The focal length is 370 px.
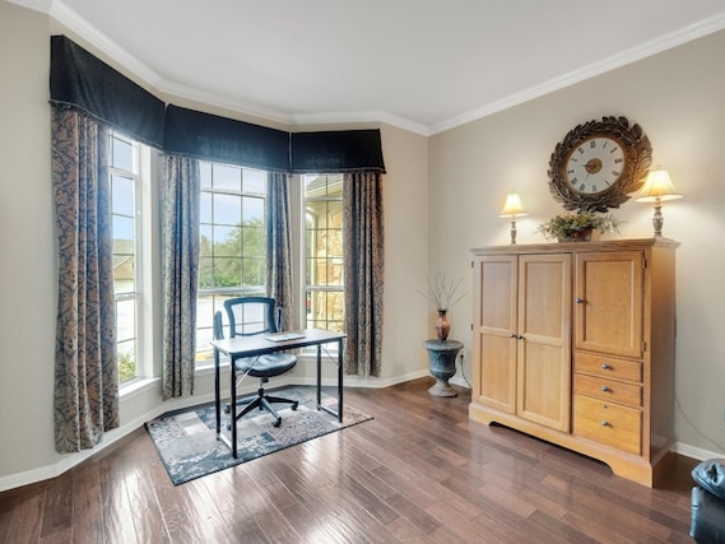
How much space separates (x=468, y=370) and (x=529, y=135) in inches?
96.6

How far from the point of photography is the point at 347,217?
3.99 m

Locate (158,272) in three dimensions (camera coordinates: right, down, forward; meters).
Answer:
(-1.79, 0.00, 3.33)

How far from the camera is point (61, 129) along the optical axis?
7.78 feet

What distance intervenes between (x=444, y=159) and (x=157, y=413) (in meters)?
3.84

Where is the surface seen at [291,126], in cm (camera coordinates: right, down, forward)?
(-77, -159, 409)

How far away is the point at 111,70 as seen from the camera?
8.92 feet

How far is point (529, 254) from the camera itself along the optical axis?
9.19 feet

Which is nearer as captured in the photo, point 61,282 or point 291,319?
point 61,282

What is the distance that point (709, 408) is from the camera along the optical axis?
242 cm

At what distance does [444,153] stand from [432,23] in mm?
1889

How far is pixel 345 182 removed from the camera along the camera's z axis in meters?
4.00

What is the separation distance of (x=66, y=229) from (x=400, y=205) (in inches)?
117

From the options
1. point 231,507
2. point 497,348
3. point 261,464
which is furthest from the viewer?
point 497,348

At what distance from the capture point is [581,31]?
2.49 meters

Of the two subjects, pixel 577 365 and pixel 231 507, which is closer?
pixel 231 507

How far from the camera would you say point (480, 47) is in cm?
272

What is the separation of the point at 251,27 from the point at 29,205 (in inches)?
70.3

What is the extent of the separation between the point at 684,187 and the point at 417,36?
7.00 ft

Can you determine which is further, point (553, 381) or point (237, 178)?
point (237, 178)

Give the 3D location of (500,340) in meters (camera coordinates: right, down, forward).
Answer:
(1.13, 0.56, 3.00)

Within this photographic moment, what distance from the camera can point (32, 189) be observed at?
7.55 feet

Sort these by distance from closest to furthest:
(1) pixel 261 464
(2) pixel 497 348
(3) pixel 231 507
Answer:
(3) pixel 231 507
(1) pixel 261 464
(2) pixel 497 348
